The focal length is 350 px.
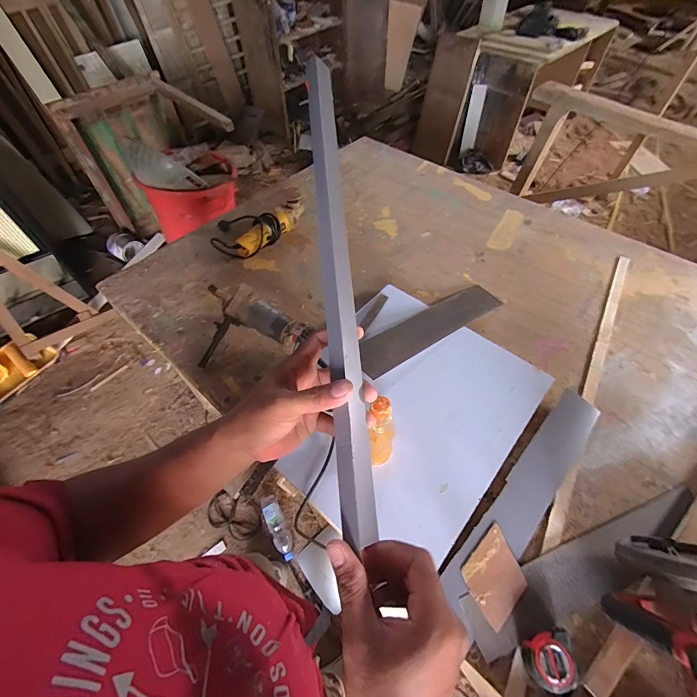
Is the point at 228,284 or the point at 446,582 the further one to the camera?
the point at 228,284

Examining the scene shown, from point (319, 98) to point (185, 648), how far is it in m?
0.580

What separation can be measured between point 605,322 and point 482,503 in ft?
1.979

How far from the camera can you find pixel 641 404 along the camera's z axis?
0.764 meters

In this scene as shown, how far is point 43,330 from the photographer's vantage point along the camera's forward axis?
1.956 metres

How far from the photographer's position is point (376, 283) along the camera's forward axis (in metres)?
0.985

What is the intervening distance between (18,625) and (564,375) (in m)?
0.923

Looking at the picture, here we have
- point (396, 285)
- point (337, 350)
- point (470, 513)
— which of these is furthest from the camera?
point (396, 285)

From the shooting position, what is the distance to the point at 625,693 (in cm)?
50.4

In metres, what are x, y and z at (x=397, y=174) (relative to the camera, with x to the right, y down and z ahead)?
(0.186, -0.664, 1.335)

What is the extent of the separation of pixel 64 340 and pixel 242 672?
6.820 feet

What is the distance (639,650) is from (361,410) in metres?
0.604

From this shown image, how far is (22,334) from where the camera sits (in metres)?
1.842

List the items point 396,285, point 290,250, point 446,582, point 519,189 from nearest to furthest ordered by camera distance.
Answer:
point 446,582 → point 396,285 → point 290,250 → point 519,189

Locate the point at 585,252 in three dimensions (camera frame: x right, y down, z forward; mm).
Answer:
(710, -288, 1048)

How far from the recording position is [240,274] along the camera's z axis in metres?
1.027

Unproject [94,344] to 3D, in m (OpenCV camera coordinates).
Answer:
(-1.373, -0.024, 1.883)

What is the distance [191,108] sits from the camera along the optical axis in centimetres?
202.0

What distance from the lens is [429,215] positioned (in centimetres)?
117.5

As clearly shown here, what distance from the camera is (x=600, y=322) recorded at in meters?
0.892

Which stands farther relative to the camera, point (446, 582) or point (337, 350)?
point (446, 582)

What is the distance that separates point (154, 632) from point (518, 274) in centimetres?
106.9

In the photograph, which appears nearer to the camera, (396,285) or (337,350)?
(337,350)
